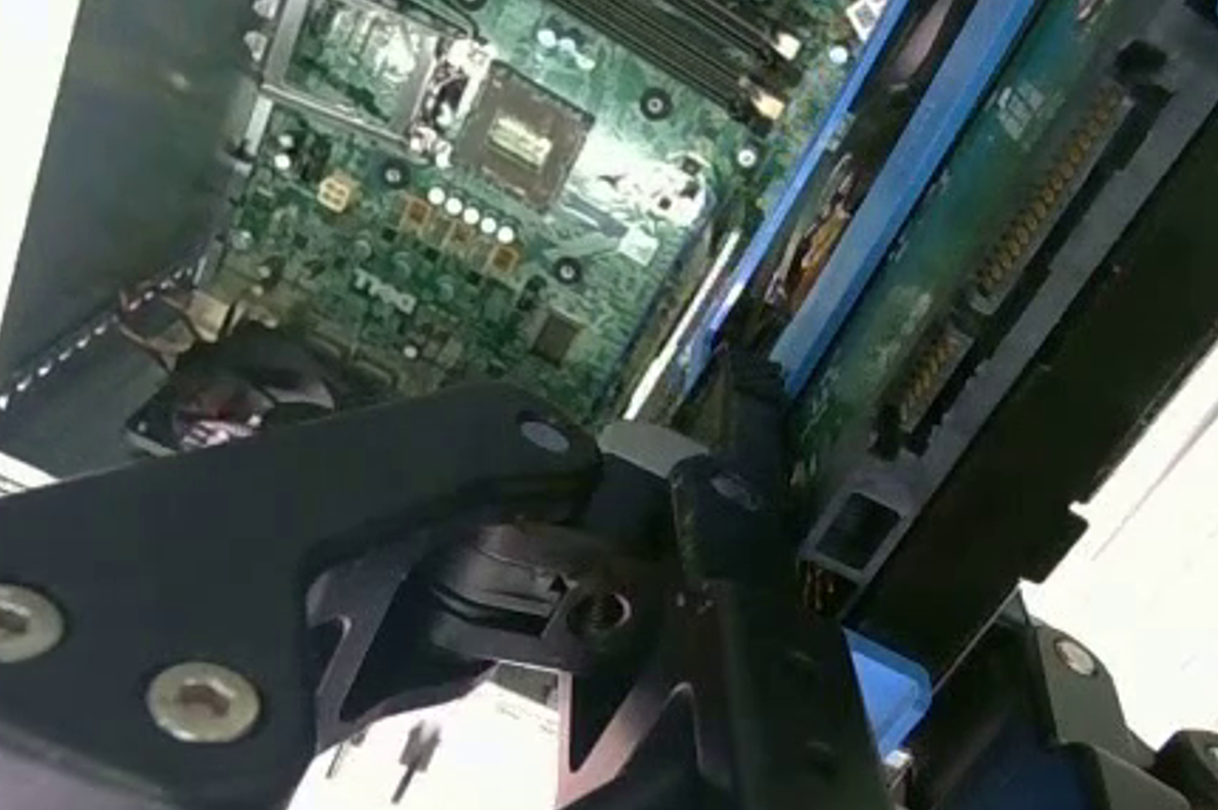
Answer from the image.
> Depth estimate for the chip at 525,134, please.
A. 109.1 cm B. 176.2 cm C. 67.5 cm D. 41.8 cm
D
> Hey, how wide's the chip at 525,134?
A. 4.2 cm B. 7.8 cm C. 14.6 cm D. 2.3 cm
A
